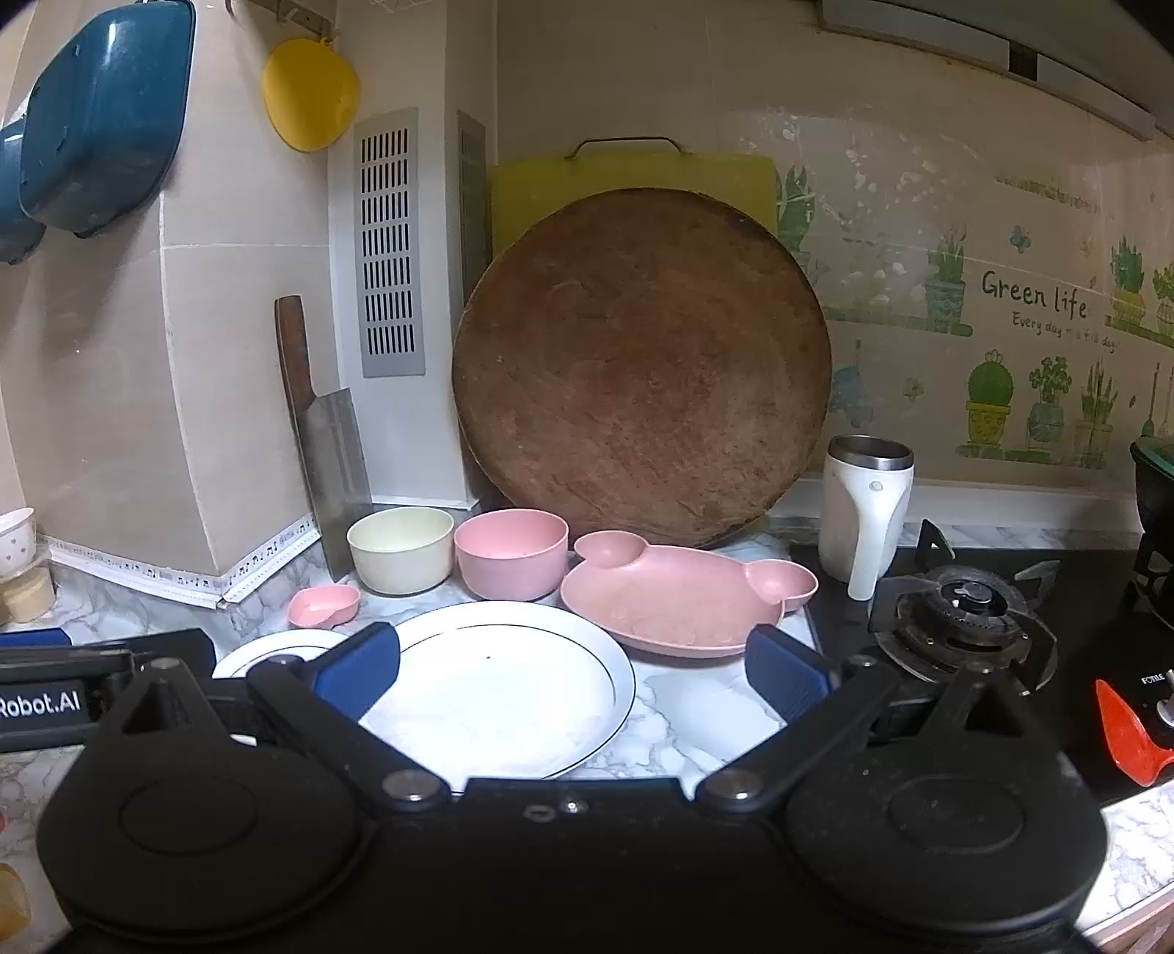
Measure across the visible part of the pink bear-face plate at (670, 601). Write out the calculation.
Real size ≈ 19.8 cm
Edge pixels: (564, 578), (779, 617)
Size in pixels = √((779 - 564)² + (617 - 578)²) = 219 px
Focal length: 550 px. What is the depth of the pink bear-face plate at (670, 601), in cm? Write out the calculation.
Distance = focal length × real size / size in pixels = 550 × 19.8 / 219 = 49.7 cm
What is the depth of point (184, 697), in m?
0.066
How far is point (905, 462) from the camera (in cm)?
44.7
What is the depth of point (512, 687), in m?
0.397
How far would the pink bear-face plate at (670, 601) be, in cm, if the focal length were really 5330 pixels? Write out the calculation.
Distance = focal length × real size / size in pixels = 5330 × 19.8 / 219 = 481.9 cm
